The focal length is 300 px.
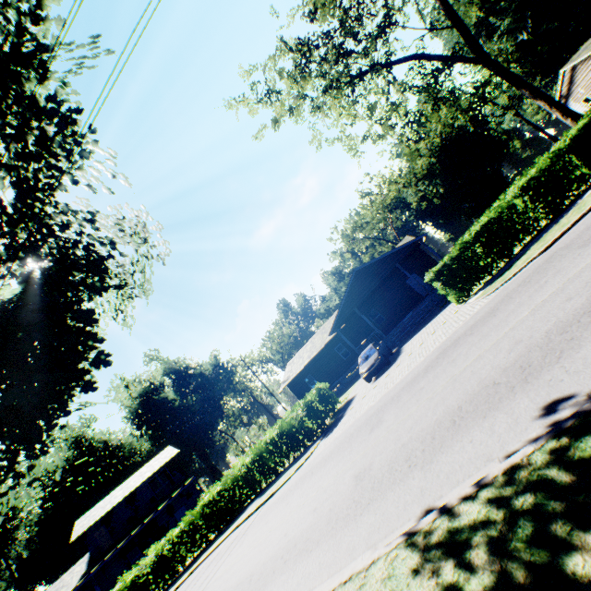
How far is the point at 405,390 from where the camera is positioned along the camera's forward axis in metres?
10.5

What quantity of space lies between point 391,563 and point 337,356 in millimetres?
27658

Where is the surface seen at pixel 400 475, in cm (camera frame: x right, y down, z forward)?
(206, 353, 580)

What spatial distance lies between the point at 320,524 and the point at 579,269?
8447 mm

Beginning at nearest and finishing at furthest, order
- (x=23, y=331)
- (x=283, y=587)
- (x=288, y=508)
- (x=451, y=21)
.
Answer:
1. (x=283, y=587)
2. (x=23, y=331)
3. (x=288, y=508)
4. (x=451, y=21)

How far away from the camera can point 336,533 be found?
236 inches

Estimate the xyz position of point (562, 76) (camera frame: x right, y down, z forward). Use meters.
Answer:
(25.64, -21.04, 28.34)

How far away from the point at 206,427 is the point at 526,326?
264 feet

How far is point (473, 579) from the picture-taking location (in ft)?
9.04

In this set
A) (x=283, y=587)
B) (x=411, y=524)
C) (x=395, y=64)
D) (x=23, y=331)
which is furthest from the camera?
(x=395, y=64)

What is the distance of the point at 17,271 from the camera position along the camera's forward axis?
29.3 feet

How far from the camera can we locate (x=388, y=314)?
29094 mm

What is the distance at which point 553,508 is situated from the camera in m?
2.69

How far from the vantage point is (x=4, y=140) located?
6.91 meters

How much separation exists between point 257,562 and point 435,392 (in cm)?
701

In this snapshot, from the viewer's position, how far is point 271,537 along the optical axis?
9211mm

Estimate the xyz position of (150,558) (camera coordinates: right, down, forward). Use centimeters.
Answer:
(-900, 1636, 1841)

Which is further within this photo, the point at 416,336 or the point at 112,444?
the point at 112,444

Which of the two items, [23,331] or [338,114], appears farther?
[338,114]

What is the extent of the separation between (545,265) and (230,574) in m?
14.0

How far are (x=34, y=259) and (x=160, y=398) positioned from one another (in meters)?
76.3

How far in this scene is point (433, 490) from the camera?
455 centimetres

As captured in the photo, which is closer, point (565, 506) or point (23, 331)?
point (565, 506)
